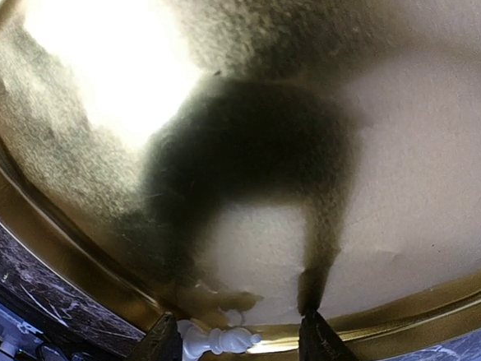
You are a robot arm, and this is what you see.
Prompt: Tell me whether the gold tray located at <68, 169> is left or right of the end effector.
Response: My answer: left.

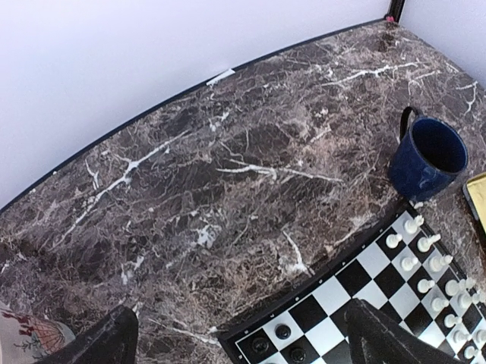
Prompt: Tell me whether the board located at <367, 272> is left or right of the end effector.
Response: My answer: right.

